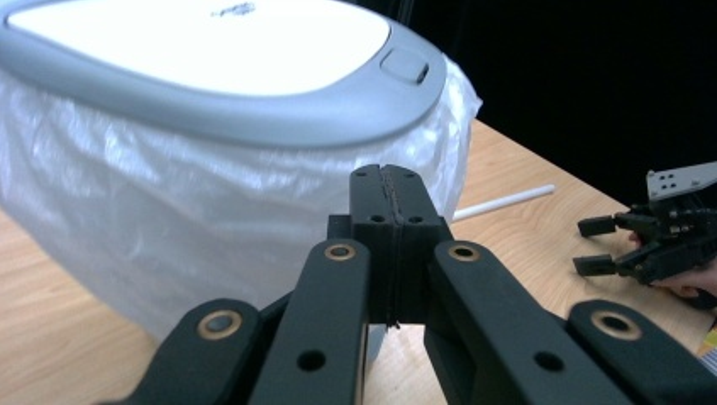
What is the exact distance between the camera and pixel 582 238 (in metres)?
0.50

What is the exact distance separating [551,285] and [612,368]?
423mm

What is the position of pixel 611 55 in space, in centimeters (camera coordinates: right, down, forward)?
(71.4, -41.7, 103.2)

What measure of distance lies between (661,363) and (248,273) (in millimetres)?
132

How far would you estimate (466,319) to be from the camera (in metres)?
0.06

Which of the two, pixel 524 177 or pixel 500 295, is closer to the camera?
pixel 500 295

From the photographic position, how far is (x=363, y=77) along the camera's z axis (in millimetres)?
162

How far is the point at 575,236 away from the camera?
1.636 ft

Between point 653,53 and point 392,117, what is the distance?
114.2 centimetres

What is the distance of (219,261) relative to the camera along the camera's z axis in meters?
0.14

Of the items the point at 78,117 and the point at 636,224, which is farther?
the point at 636,224

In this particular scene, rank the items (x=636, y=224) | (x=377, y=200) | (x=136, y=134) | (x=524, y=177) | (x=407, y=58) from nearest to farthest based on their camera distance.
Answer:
(x=377, y=200) → (x=136, y=134) → (x=407, y=58) → (x=636, y=224) → (x=524, y=177)

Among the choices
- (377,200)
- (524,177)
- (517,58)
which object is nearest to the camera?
(377,200)

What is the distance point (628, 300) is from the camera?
42.2 centimetres

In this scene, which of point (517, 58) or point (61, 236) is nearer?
point (61, 236)

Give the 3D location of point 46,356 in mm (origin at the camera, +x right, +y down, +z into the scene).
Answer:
(-245, 121, 287)

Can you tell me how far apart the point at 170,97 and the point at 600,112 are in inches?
49.59

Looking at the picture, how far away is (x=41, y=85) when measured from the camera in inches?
5.10

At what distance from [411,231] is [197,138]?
8.1 centimetres

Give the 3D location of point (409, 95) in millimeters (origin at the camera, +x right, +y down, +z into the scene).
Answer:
(23, -48, 164)

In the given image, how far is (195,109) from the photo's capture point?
0.406 feet

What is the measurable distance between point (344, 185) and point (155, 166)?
0.06m

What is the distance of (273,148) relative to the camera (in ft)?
0.41
